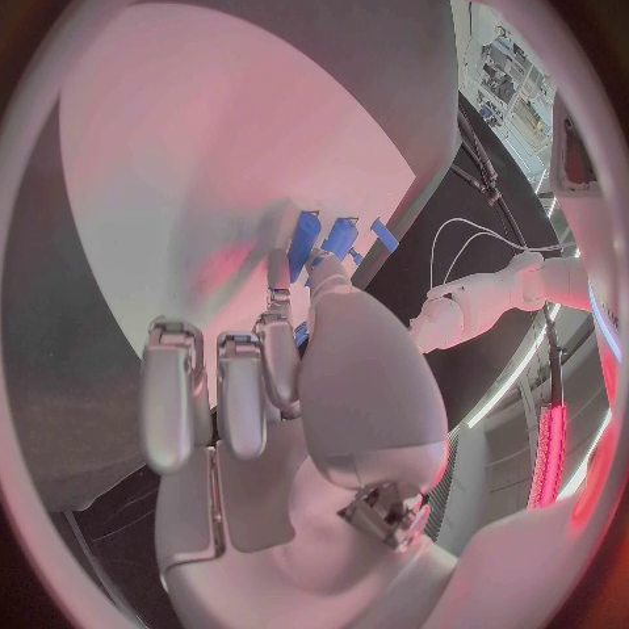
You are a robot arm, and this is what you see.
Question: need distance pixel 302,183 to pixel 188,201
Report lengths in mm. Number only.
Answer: 69

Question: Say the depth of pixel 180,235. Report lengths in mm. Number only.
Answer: 65

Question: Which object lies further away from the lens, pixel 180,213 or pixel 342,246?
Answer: pixel 342,246

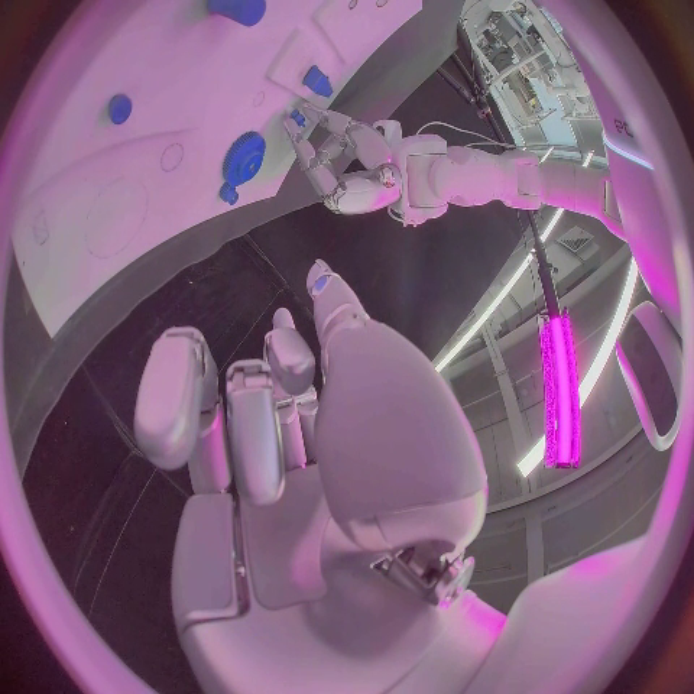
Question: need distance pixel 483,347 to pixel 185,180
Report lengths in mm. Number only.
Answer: 3154

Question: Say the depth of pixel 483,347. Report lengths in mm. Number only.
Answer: 2371

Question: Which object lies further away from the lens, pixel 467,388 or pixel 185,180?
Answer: pixel 467,388

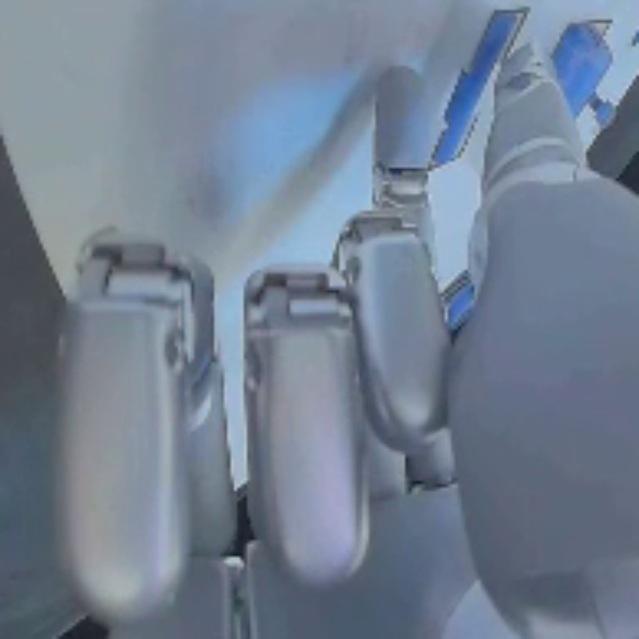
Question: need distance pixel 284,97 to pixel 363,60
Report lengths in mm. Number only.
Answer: 22

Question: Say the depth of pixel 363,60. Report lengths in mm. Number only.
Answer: 106

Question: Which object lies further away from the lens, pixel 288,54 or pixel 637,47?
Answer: pixel 637,47

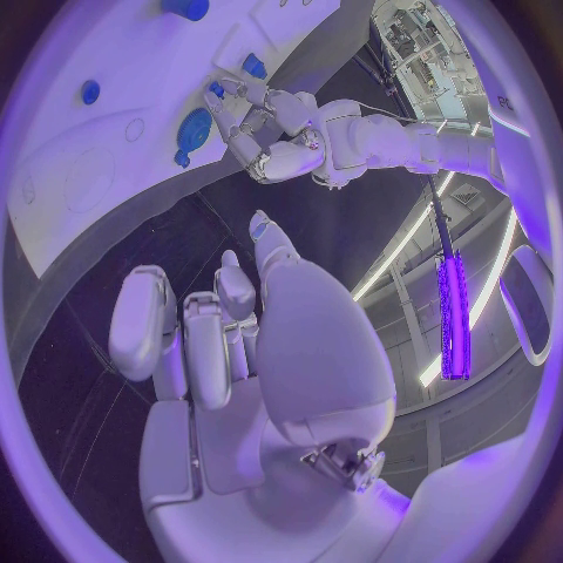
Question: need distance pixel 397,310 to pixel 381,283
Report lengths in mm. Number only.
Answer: 550

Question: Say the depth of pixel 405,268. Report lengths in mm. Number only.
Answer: 2723

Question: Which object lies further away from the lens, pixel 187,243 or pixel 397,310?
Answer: pixel 397,310

